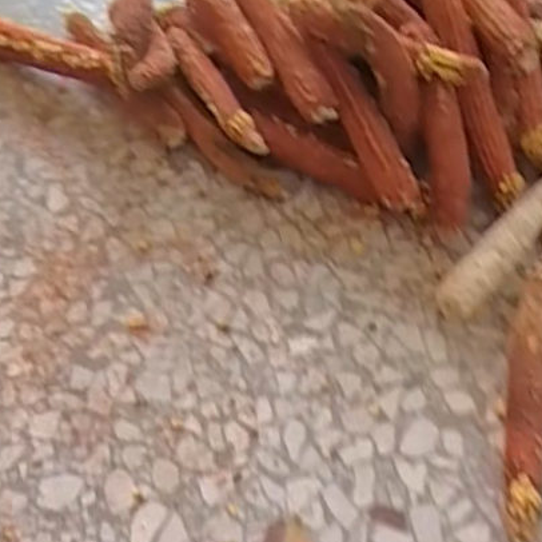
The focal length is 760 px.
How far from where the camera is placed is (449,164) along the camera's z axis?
57.4cm

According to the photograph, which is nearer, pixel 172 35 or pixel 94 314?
pixel 94 314

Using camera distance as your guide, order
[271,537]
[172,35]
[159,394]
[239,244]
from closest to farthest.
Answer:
[271,537] → [159,394] → [239,244] → [172,35]

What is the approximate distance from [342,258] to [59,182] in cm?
25.1

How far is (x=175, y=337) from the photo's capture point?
0.558 m

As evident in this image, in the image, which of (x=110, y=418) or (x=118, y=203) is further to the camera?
(x=118, y=203)

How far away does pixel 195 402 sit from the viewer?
53.2 cm

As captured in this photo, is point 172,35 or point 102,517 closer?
point 102,517

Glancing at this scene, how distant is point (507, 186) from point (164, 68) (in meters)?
0.290

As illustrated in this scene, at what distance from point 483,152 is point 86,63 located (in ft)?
1.163

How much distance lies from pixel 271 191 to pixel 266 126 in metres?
0.054

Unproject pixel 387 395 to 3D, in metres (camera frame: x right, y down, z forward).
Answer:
(0.080, 0.085, 0.532)

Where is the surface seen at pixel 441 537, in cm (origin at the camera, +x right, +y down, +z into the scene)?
(10.5, 16.3, 48.3)

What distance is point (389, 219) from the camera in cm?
61.2

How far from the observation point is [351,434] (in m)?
0.517

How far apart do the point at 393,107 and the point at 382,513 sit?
296 millimetres

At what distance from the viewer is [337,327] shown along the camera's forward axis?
55.9 cm

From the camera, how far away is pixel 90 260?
0.597m

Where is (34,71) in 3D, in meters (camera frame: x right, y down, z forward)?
(-0.227, -0.191, 0.712)

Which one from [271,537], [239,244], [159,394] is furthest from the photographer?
[239,244]

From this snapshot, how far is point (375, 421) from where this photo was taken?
1.714 ft

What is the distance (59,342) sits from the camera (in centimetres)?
55.9

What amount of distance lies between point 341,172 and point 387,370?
0.170 m
